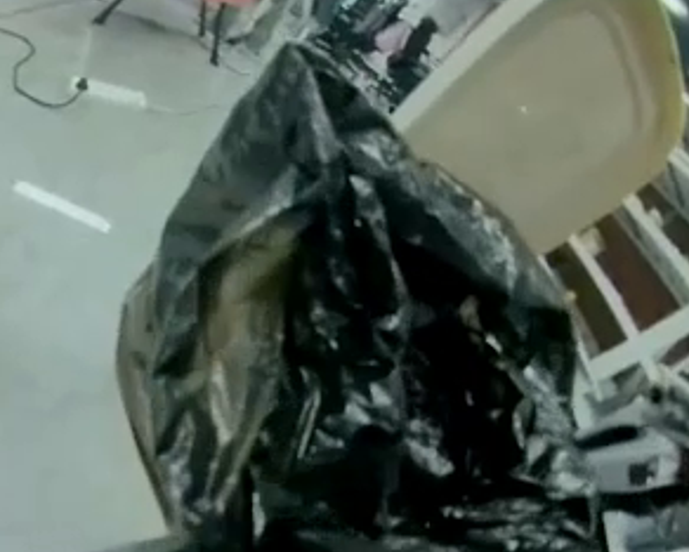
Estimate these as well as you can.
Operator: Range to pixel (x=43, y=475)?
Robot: 11.4in
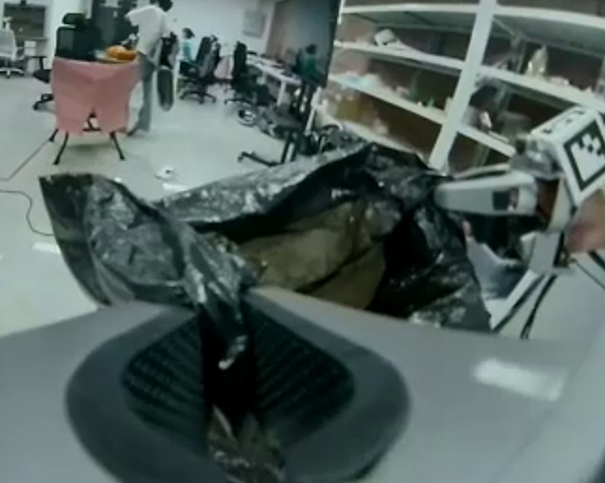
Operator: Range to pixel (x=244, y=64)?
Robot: 174.7in
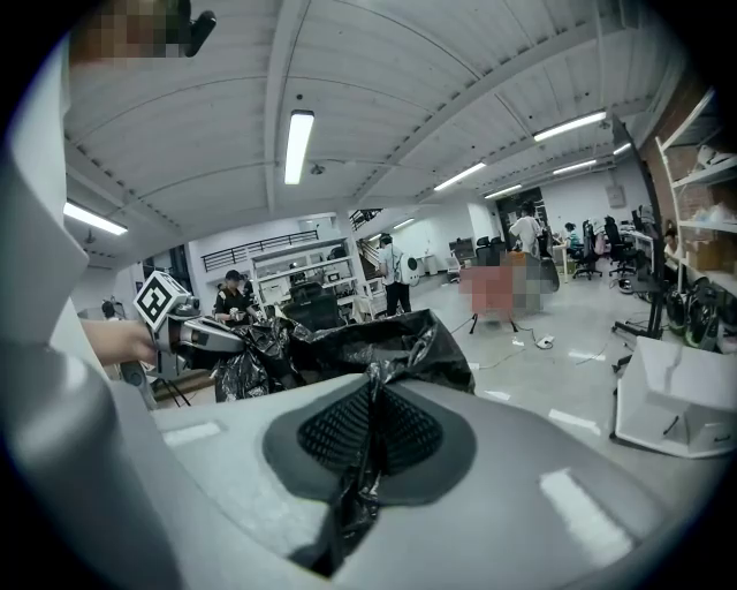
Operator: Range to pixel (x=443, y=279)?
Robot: 222.3in
